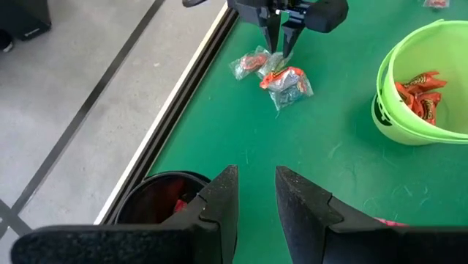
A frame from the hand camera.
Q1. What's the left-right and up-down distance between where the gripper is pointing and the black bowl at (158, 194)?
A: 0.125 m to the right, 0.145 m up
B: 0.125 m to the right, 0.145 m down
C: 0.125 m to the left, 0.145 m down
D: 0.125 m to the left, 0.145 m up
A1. C

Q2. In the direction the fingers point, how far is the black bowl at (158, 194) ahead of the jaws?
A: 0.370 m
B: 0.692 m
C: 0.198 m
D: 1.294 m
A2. C

